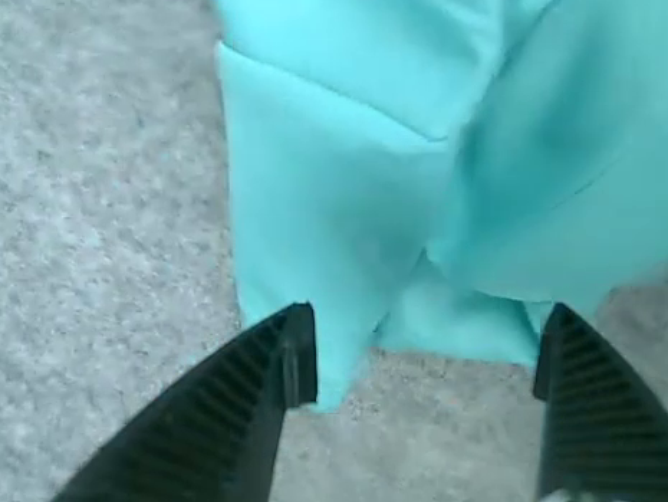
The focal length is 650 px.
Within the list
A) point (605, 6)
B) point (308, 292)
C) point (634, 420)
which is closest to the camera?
point (634, 420)

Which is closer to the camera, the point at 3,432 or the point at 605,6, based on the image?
the point at 605,6

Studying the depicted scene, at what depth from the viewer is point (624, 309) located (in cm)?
20.4

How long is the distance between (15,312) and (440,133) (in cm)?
14.0

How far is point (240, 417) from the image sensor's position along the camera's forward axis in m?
0.102

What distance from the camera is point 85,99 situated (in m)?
0.180

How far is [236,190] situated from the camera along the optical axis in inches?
7.35

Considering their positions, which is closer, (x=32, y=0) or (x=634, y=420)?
(x=634, y=420)

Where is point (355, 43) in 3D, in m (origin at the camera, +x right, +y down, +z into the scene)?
(0.006, -0.054, 0.167)

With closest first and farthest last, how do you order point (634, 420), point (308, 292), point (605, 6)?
point (634, 420) → point (605, 6) → point (308, 292)

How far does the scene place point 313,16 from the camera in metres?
0.167

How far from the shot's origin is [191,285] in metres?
0.201

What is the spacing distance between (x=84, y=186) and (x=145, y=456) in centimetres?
11.7

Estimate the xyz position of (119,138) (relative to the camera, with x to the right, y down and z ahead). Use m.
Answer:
(-0.060, -0.032, 0.184)

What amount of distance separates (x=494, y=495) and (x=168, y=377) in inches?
4.72

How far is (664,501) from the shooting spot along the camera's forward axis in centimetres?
8.0

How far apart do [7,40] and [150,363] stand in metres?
0.103

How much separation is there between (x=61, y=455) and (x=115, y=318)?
0.056m

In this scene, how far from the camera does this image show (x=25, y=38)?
0.174 m

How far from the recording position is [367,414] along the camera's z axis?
21.9 centimetres

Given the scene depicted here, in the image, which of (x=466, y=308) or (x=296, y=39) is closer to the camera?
(x=296, y=39)

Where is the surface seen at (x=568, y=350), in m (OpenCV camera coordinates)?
(0.041, 0.018, 0.115)
